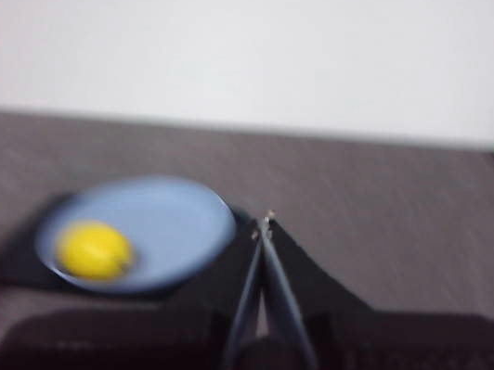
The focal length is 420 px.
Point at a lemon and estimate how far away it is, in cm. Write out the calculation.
Pixel: (93, 251)
Opposite edges: (95, 221), (95, 279)
Size in the image = 279 - 221 = 58 px
Real size ≈ 5.7 cm
Depth = focal length * real size / size in the image = 420 * 5.7 / 58 = 41.3 cm
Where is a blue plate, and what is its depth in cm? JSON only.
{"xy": [177, 224], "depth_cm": 50.7}
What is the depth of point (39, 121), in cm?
81.2
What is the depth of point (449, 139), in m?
0.79
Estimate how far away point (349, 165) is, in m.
0.68
